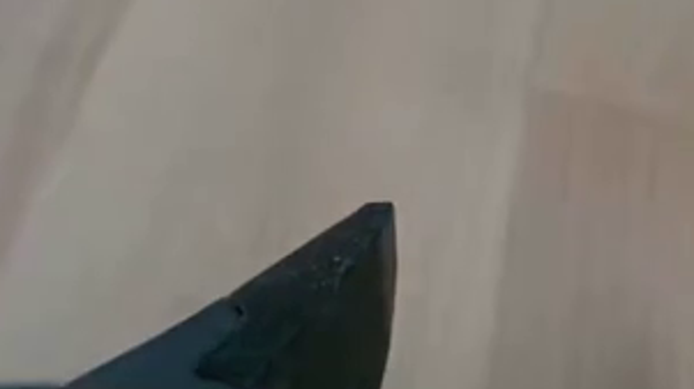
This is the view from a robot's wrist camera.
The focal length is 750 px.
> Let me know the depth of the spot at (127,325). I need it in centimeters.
14.8 centimeters
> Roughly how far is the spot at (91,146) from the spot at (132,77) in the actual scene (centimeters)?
1.7 centimeters
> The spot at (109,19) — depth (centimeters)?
17.8 centimeters
